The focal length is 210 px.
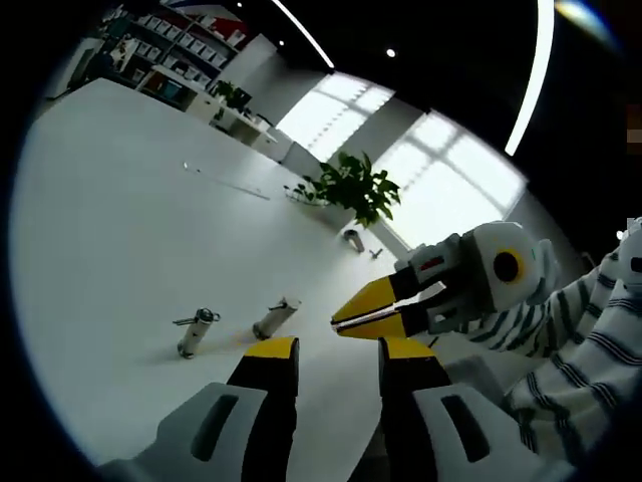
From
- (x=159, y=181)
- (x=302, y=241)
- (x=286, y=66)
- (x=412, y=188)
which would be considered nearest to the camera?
(x=159, y=181)

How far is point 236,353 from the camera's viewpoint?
0.179 metres

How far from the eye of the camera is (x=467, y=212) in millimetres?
2186

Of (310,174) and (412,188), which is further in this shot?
(412,188)

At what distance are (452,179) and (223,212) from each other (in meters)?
2.673

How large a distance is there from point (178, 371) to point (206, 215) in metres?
0.265

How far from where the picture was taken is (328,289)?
0.450 metres

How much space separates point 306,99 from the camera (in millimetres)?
3581

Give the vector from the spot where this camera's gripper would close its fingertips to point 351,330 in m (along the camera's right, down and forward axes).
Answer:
(0.008, -0.001, 0.021)

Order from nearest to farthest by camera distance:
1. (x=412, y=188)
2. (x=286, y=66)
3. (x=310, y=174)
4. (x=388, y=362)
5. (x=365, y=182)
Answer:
(x=388, y=362)
(x=365, y=182)
(x=310, y=174)
(x=412, y=188)
(x=286, y=66)

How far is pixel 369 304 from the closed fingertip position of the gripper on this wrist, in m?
0.038

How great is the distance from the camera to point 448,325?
0.483 feet

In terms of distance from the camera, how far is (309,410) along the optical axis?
18.0cm

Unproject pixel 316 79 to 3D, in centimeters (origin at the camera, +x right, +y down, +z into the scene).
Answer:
(-40.2, -357.3, 353.9)

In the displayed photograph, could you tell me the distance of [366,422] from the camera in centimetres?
21.0

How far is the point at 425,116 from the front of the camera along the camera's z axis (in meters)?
2.462

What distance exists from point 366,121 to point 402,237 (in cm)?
185.7

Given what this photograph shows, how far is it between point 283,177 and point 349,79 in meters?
3.633

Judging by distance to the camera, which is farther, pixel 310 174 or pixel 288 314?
pixel 310 174

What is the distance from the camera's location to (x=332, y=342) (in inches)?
12.32

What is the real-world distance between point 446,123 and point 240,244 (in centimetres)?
316.5

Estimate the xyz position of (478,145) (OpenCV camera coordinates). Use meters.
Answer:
(1.912, -1.350, 2.127)

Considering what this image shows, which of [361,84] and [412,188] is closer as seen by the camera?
[412,188]

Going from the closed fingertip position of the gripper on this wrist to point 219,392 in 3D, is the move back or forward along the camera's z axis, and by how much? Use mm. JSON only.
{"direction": "back", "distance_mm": 64}

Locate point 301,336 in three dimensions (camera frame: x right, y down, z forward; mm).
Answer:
(-47, 125, 274)

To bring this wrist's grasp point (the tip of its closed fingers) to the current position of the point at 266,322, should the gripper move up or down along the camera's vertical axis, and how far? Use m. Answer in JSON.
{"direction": "down", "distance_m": 0.025}

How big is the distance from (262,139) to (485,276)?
336.6cm
